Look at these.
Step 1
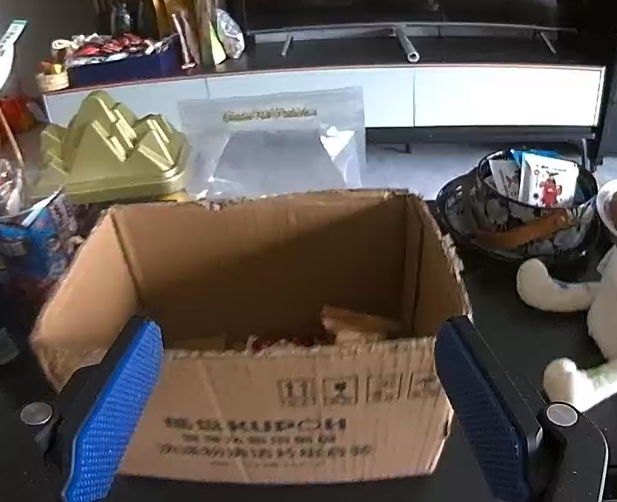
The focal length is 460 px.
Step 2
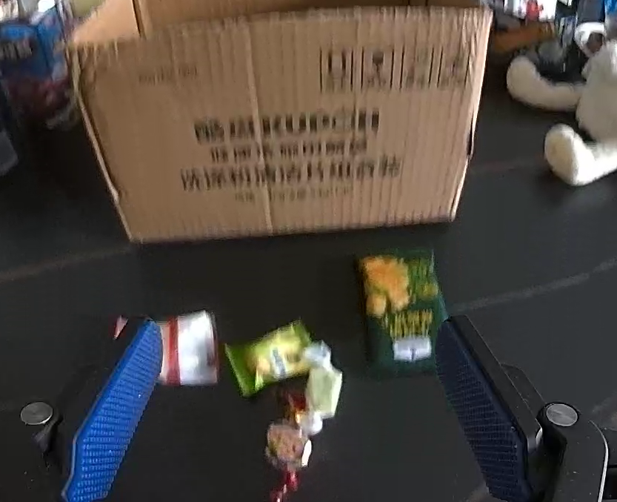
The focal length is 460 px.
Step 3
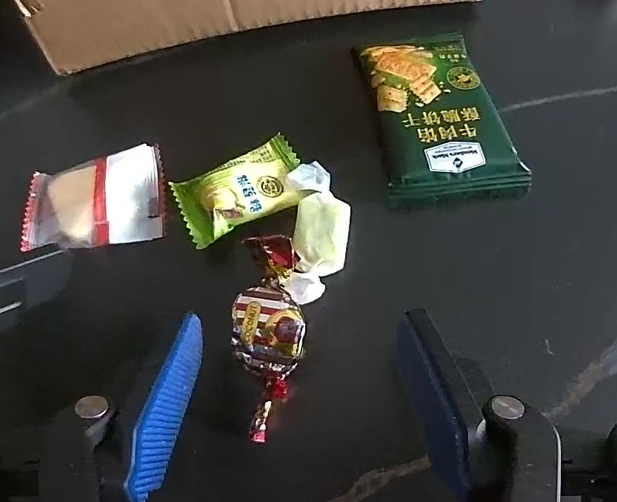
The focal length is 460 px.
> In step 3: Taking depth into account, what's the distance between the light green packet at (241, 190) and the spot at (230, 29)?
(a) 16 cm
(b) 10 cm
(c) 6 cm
b
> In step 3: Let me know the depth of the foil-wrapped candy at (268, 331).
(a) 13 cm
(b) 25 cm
a
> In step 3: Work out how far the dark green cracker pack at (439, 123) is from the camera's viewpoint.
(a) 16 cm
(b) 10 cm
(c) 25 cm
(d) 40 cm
a
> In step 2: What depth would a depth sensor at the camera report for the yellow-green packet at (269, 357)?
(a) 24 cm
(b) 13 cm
a
